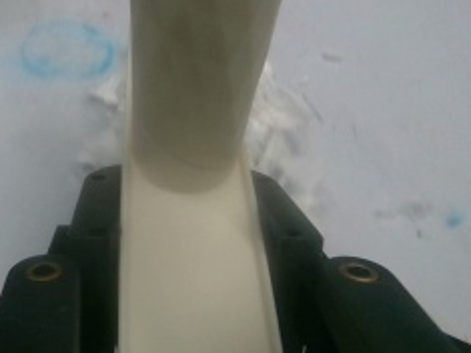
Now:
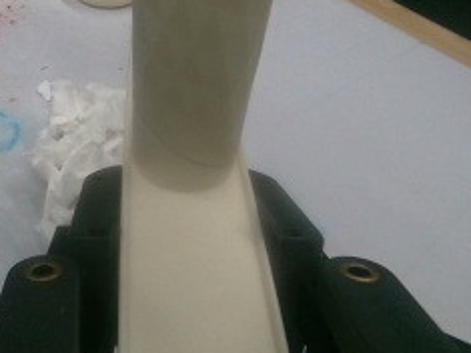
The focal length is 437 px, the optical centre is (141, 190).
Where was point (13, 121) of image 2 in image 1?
[106, 40]
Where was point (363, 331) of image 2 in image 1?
on the gripper
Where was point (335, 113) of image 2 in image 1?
out of view
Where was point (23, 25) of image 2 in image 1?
out of view
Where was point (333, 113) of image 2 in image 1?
out of view
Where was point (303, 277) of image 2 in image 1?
on the gripper
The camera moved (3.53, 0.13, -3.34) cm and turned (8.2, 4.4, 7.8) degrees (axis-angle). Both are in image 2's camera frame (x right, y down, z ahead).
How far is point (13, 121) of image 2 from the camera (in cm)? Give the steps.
Same point in image 1: (106, 40)
Lens distortion: small
With the camera's turn undone = (106, 40) rotated by (-8.2, -4.4, -7.8) degrees = (58, 114)
Parallax in x = 58 - 13 = 45 px
Pixels from centre = 58 - 141 = -83 px
Depth = (focal length · move right - pixels from centre · move ahead) / parallax = (437 · 3.53 - (-83) · (-3.34)) / 45 = (1542.61 - 277.22) / 45 = 1265.39 / 45 = 28.1 cm
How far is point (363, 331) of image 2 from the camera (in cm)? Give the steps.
Same point in image 1: it moves with the camera, so can't triangulate
Depth ≈ 5.9 cm
